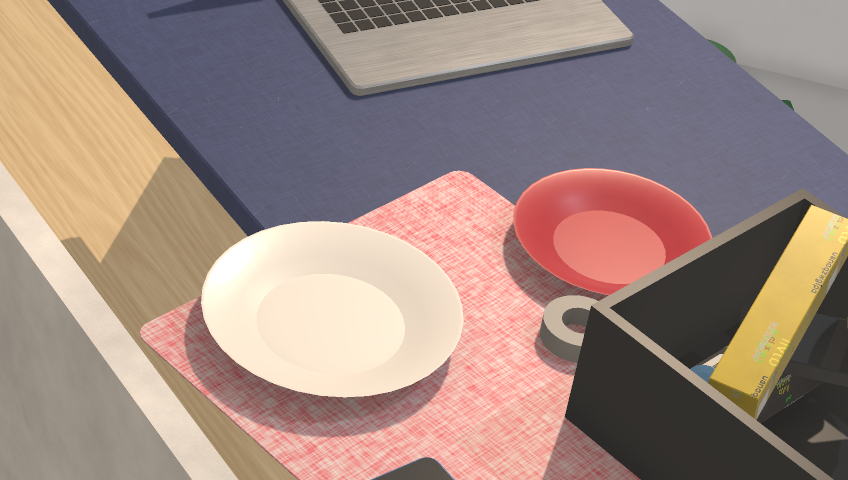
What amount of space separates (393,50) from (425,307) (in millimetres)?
380

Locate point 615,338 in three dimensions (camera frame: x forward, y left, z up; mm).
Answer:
(1463, -145, -75)

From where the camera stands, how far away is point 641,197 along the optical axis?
175.9 cm

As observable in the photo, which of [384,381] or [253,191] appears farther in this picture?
[253,191]

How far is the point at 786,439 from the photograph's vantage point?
1553 mm

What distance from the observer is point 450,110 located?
1.85m

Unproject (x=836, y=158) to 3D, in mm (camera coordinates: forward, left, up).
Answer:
(1873, -400, 79)

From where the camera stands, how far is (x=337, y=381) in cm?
153.2

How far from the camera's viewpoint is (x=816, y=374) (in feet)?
5.00

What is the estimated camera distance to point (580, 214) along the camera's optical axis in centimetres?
174.5

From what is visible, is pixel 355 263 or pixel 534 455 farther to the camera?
pixel 355 263

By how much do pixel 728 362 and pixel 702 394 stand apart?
0.144 ft

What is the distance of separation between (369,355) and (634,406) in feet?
0.74

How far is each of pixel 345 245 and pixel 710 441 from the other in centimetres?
38.7

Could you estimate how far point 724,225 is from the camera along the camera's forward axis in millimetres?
1769

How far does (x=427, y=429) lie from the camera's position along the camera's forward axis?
151.6 cm

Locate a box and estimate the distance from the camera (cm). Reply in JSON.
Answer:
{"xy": [782, 311], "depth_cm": 147.4}

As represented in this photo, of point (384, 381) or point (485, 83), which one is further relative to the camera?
point (485, 83)
